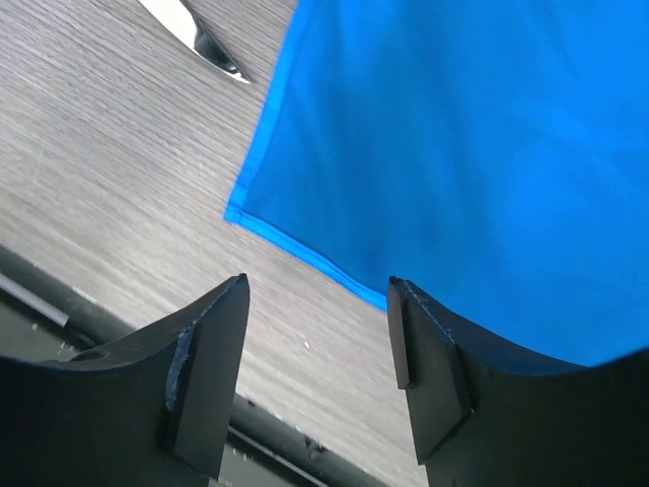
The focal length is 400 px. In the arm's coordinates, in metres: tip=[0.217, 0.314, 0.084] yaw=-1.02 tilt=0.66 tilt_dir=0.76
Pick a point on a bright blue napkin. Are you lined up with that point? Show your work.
Bright blue napkin: pixel (451, 146)
Spot straight below the gripper: (341, 246)
Offset right in the image: about 0.055 m
Offset up in the image: about 0.054 m
Image right, in the arm's axes = (cos(yaw), sin(yaw)) = (cos(-1.02), sin(-1.02)) = (0.523, -0.852)
Image up, in the arm's axes = (-sin(yaw), cos(yaw)) = (0.852, 0.523)
Move = offset right * image right + offset up * image up = 0.055 * (0.523, -0.852) + 0.054 * (0.852, 0.523) = (0.075, -0.019) m
Target = tip + move = (0.217, 0.314) + (0.075, -0.019) = (0.292, 0.295) m
Length of the move = sqrt(0.075^2 + (-0.019)^2) = 0.077 m
Lined up (within 0.02 m)? 0.077 >= 0.02, so no
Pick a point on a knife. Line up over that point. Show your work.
Knife: pixel (206, 46)
Spot straight below the gripper: (341, 246)
Offset right in the image: about -0.069 m
Offset up in the image: about 0.102 m
Image right, in the arm's axes = (cos(yaw), sin(yaw)) = (cos(-1.02), sin(-1.02)) = (0.523, -0.852)
Image up, in the arm's axes = (-sin(yaw), cos(yaw)) = (0.852, 0.523)
Move = offset right * image right + offset up * image up = -0.069 * (0.523, -0.852) + 0.102 * (0.852, 0.523) = (0.051, 0.112) m
Target = tip + move = (0.217, 0.314) + (0.051, 0.112) = (0.268, 0.426) m
Length of the move = sqrt(0.051^2 + 0.112^2) = 0.123 m
Lined up already (within 0.02 m)? 0.123 >= 0.02, so no
